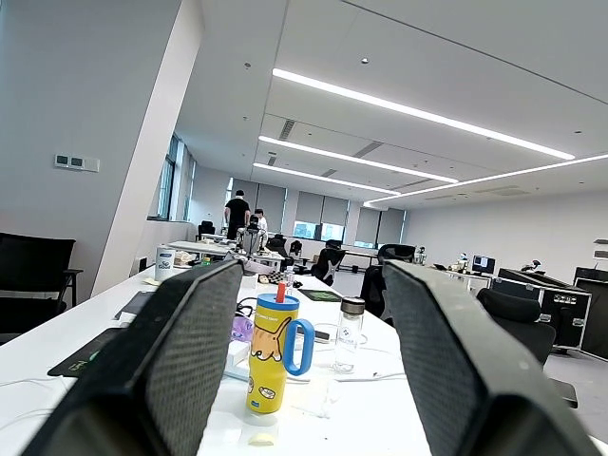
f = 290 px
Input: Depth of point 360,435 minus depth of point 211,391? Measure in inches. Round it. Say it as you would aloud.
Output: Seventeen inches.
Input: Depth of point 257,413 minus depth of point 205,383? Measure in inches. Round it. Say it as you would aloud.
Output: Eighteen inches.
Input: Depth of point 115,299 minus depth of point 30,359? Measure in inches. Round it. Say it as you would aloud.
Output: Eighteen inches.
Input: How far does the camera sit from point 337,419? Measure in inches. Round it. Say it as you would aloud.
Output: Twenty-one inches.
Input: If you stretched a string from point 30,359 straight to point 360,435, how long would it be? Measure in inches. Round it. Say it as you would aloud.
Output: Twenty-six inches.
